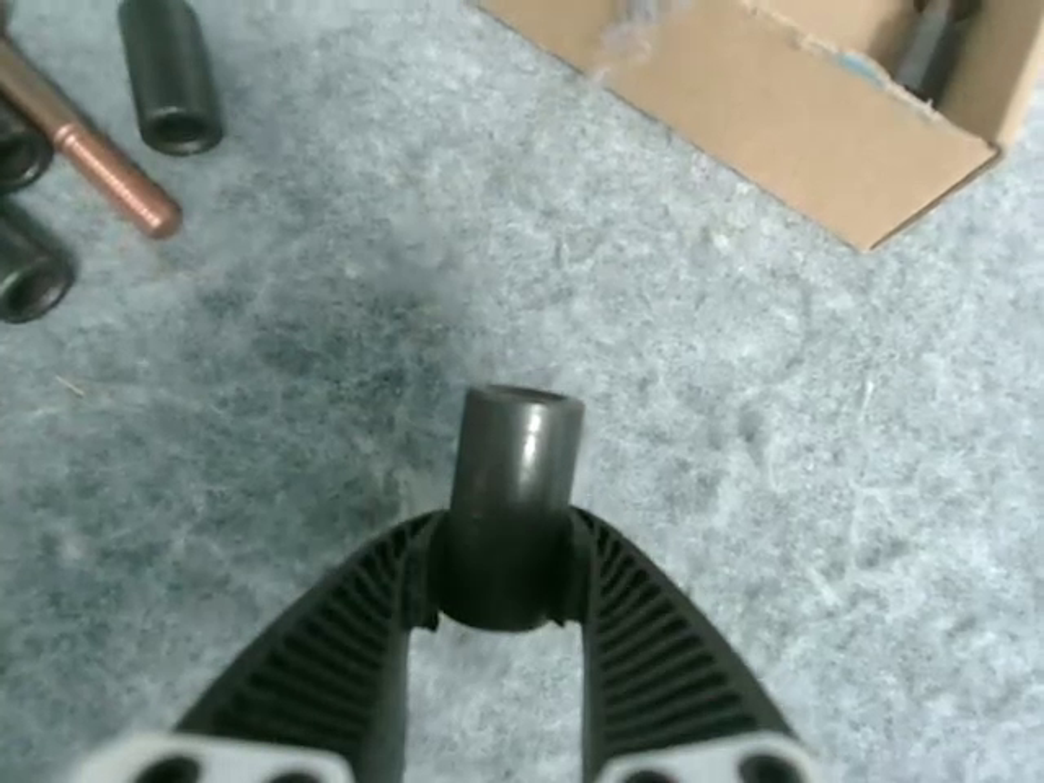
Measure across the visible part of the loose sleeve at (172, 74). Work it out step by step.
Actual span ≈ 1.8 cm
Edges: (131, 82), (211, 67)
Span in the image = √((211 − 131)² + (82 − 67)²) = 81 px
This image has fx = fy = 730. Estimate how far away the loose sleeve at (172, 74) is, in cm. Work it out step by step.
Distance = focal length × actual span ÷ span in the image = 730 × 1.8 ÷ 81 = 16.2 cm
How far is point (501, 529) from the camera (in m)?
0.109
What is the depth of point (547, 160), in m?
0.198
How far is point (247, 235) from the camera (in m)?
0.174
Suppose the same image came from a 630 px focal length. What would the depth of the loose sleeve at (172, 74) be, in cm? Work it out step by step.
Distance = focal length × actual span ÷ span in the image = 630 × 1.8 ÷ 81 = 14.0 cm
